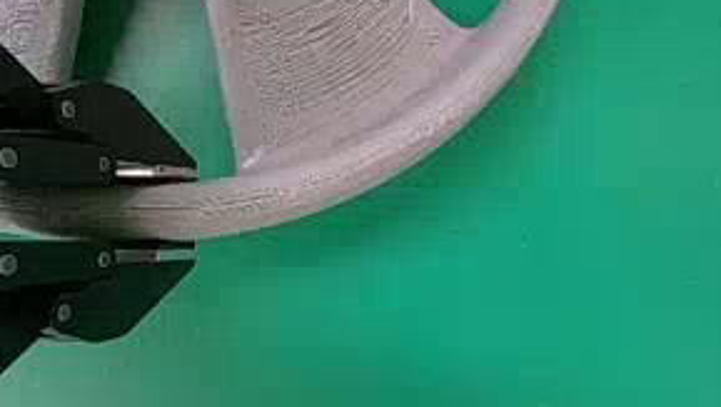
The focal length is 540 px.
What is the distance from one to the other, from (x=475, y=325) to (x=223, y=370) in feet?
0.367

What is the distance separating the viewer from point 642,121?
25.8 cm

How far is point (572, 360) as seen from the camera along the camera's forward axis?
254 mm

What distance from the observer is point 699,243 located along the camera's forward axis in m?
0.268

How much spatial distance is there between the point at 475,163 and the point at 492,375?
10.0 cm

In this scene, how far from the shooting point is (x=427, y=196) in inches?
9.48

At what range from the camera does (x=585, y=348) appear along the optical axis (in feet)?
0.838

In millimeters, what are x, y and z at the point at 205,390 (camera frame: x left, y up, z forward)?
(64, -78, 230)

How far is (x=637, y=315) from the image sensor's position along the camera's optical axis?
0.857 feet

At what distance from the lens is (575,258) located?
0.253 meters

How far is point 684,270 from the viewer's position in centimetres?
26.7

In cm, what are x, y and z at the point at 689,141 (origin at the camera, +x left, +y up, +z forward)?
(-17.2, 3.3, 26.5)

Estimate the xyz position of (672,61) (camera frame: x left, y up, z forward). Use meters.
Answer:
(-0.159, 0.073, 0.261)

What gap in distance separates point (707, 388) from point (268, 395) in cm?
23.1

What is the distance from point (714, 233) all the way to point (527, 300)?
116 mm

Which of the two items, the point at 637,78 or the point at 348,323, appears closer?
the point at 348,323

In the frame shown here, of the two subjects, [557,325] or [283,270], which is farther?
[557,325]

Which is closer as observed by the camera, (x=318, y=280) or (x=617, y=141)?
(x=318, y=280)

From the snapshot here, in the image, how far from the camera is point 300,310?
23.3 centimetres

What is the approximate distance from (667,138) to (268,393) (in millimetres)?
229

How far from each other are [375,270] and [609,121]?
5.36 inches
